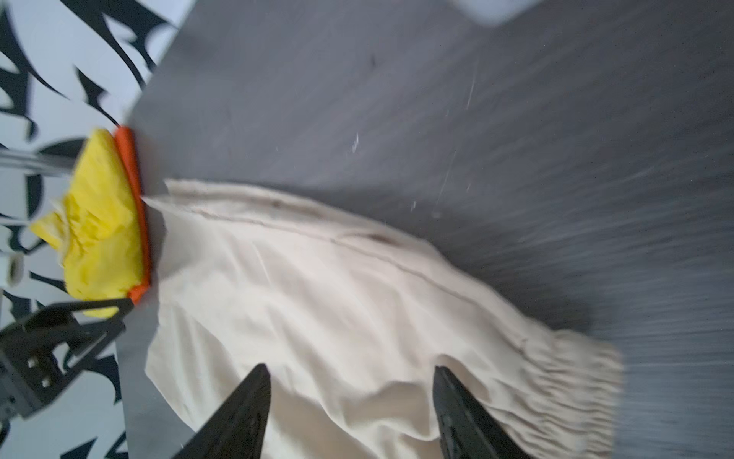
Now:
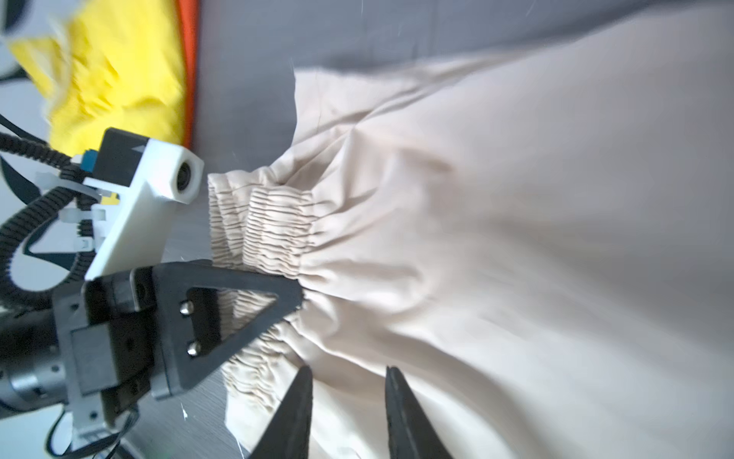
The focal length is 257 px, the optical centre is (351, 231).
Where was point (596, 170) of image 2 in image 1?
[304, 184]
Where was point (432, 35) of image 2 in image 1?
[233, 138]
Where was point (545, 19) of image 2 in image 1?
[268, 116]
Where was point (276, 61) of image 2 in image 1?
[177, 177]
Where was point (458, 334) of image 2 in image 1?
[274, 304]
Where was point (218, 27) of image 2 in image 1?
[148, 166]
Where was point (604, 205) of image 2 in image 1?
[312, 201]
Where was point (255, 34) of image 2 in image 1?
[165, 164]
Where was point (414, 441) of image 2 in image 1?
on the gripper
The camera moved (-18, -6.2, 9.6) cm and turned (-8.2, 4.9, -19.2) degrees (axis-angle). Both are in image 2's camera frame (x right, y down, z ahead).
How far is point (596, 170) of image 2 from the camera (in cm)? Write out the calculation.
In image 1: (304, 184)
Lens distortion: small
With the camera's turn undone = (304, 184) rotated by (8.2, -4.9, 19.2) degrees = (304, 127)
Disparity in x = 304 - 596 = -292 px
Pixels from centre = 304 - 351 = -47 px
Depth = (focal length * move right - pixels from centre * move ahead) / disparity = (257 * (-18) - (-47) * 9.6) / (-292) = (-4626 - (-451.2)) / (-292) = -4174.8 / (-292) = 14.3 cm
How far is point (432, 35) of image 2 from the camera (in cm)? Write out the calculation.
In image 1: (233, 138)
Lens distortion: small, but non-square pixels can throw off triangulation
Estimated depth ≈ 18.8 cm
